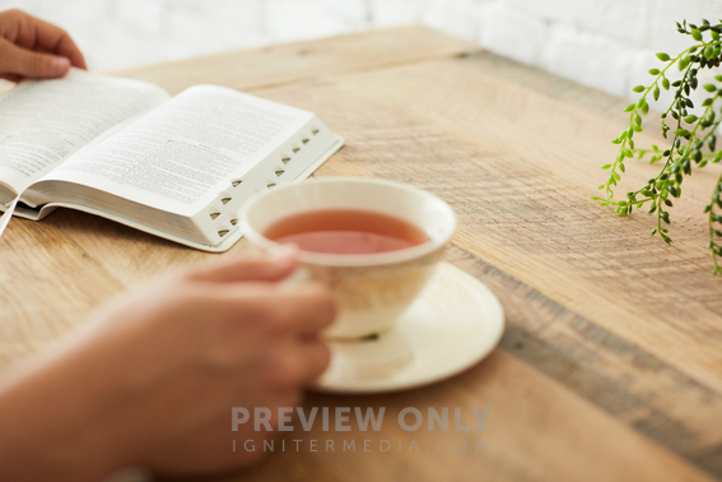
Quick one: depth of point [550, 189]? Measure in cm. approximately 70.0 centimeters
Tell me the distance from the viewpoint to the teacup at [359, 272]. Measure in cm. approximately 46.0 centimeters
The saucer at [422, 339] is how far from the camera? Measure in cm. approximately 50.1 centimeters
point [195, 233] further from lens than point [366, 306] yes
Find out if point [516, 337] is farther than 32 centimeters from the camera yes
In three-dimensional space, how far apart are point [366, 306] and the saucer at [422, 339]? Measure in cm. approximately 4.2 centimeters
